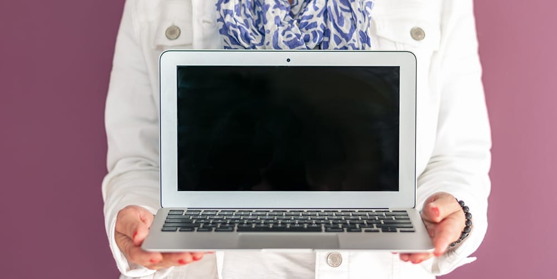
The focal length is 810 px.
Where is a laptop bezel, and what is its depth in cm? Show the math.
Pixel: (286, 197)
Edges: (159, 126), (413, 130)
Span in the image = √((413 - 159)² + (130 - 126)²) = 254 px
Physical span ≈ 29.7 cm
Depth = focal length · physical span / span in the image = 810 · 29.7 / 254 = 94.7 cm
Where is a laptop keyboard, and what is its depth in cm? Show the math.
Pixel: (289, 220)
Edges: (164, 222), (411, 225)
Span in the image = √((411 - 164)² + (225 - 222)²) = 247 px
Physical span ≈ 28.0 cm
Depth = focal length · physical span / span in the image = 810 · 28.0 / 247 = 91.8 cm
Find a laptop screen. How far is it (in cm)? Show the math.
Pixel: (287, 128)
Edges: (179, 128), (397, 129)
Span in the image = √((397 - 179)² + (129 - 128)²) = 218 px
Physical span ≈ 25.6 cm
Depth = focal length · physical span / span in the image = 810 · 25.6 / 218 = 95.1 cm
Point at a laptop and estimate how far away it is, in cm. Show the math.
Pixel: (287, 153)
Edges: (160, 150), (414, 153)
Span in the image = √((414 - 160)² + (153 - 150)²) = 254 px
Physical span ≈ 29.7 cm
Depth = focal length · physical span / span in the image = 810 · 29.7 / 254 = 94.7 cm
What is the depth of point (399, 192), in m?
0.953
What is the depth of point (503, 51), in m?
1.233
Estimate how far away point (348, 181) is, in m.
0.955
